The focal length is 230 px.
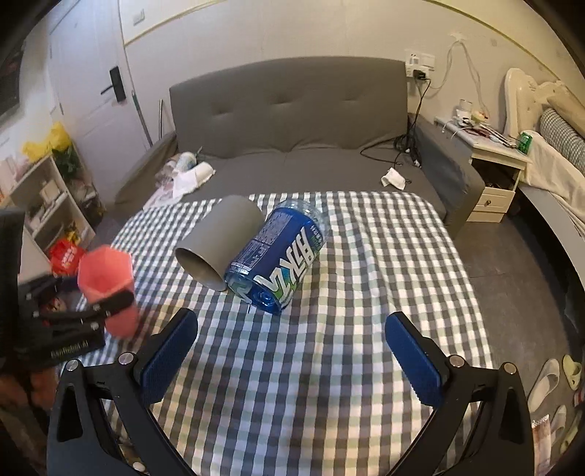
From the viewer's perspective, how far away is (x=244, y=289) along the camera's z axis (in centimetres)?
23.6

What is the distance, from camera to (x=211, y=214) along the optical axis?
0.24m

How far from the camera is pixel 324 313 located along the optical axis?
0.700ft

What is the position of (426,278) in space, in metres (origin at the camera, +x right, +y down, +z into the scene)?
(0.155, 0.037, 0.228)

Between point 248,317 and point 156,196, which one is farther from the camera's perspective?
point 156,196

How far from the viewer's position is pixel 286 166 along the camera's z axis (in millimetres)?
860

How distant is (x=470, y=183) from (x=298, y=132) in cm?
73.7

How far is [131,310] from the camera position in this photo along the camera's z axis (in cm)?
16.3

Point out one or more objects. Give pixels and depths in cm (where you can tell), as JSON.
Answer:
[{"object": "grey sofa", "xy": [293, 121], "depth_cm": 89.8}, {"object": "nightstand", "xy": [501, 172]}, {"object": "grey cup", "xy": [223, 242], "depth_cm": 22.1}, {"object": "blue-labelled water bottle", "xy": [282, 253]}, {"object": "cloth", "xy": [329, 366], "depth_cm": 17.9}]

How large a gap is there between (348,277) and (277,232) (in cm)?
9.6

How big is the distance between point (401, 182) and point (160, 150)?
1.07m

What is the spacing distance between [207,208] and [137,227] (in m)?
0.16

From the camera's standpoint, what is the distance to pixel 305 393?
0.531 ft

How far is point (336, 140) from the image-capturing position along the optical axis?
0.93m

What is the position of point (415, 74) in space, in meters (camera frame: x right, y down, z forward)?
(0.574, -0.806, 0.708)

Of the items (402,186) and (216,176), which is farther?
(216,176)

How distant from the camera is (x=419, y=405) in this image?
5.41 inches

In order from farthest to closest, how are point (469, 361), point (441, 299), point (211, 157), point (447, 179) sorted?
1. point (211, 157)
2. point (447, 179)
3. point (441, 299)
4. point (469, 361)
